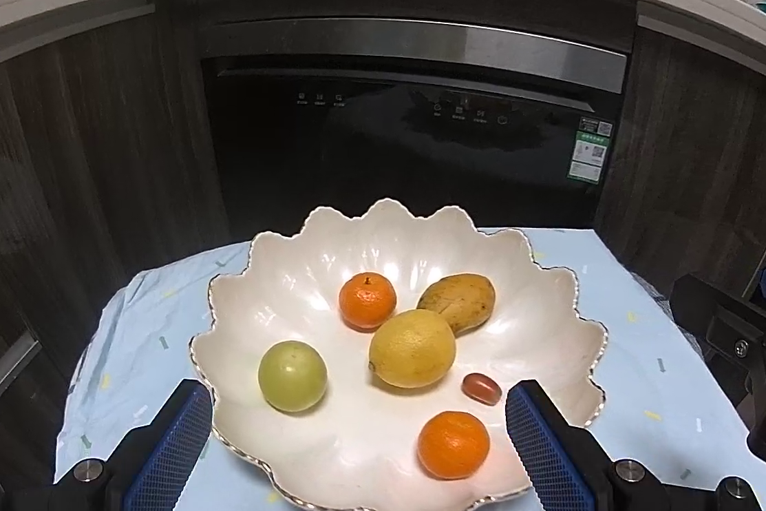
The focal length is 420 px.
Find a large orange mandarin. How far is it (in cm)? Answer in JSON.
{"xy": [453, 444], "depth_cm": 22.9}
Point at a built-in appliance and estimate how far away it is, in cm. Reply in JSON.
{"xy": [334, 111], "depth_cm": 55.2}
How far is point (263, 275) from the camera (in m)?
0.338
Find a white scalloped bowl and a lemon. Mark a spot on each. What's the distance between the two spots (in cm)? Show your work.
White scalloped bowl: pixel (346, 456), depth ~ 25.8 cm
Lemon: pixel (415, 344), depth ~ 27.6 cm
Difference in the image plane ~ 8.6 cm
Depth difference = 27.6 - 25.8 = 1.8 cm
Straight-line distance = sqrt(difference in the image plane**2 + depth difference**2) = sqrt(8.6**2 + 1.8**2) = 8.8 cm
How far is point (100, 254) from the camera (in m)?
0.518
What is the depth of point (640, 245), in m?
0.506
